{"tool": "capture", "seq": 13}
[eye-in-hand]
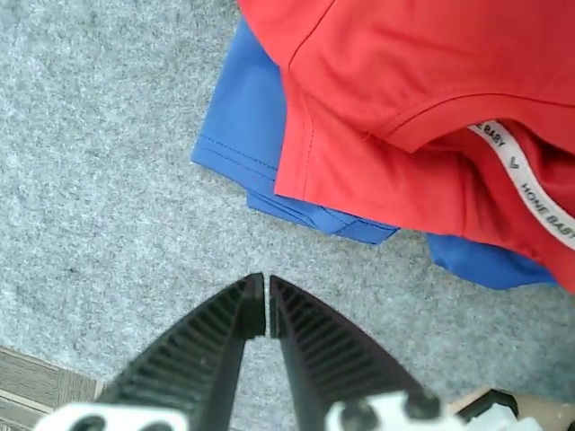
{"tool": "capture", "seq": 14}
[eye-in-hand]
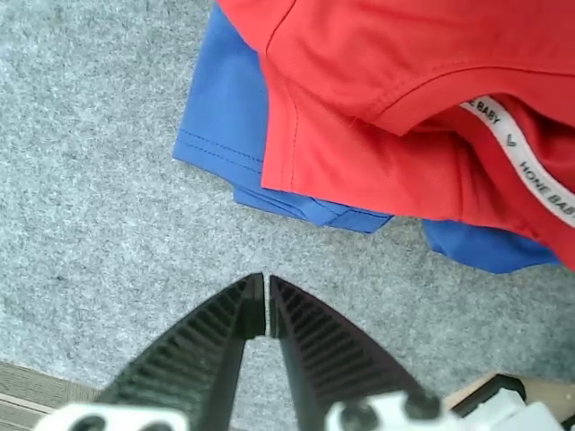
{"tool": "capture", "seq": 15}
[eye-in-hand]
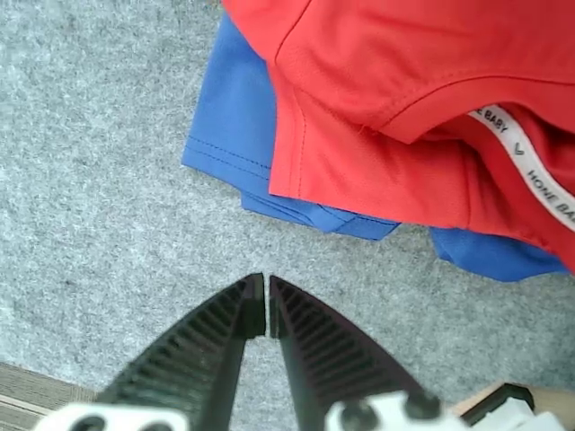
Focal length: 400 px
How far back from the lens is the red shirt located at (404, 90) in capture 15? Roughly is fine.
It's roughly 16 centimeters from the lens.
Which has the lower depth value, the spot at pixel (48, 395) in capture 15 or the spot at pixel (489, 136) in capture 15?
The spot at pixel (489, 136) in capture 15 is closer to the camera.
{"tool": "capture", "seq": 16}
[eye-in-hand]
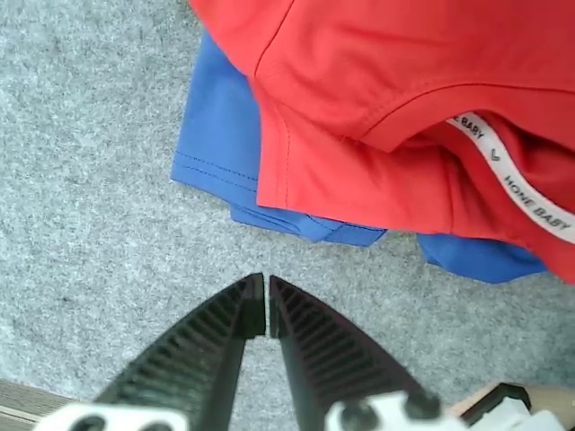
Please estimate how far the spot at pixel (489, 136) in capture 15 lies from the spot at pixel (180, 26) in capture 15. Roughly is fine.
It comes to 16 centimeters.
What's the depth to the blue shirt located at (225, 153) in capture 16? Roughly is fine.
Around 22 centimeters.
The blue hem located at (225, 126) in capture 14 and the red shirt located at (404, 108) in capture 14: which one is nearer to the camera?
The closer one is the red shirt.
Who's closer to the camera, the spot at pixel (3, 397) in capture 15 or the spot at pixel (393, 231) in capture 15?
The spot at pixel (393, 231) in capture 15 is in front.
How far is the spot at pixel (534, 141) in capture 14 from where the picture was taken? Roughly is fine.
It's about 14 centimeters away.
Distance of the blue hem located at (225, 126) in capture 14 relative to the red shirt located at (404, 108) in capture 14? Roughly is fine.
About 10 centimeters.
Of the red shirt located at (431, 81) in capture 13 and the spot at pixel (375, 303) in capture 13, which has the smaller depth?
Should be the red shirt located at (431, 81) in capture 13.
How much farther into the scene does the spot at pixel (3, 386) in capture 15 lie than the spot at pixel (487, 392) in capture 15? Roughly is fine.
95 centimeters behind.
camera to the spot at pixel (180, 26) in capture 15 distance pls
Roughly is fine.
Roughly 22 centimeters from the viewpoint.
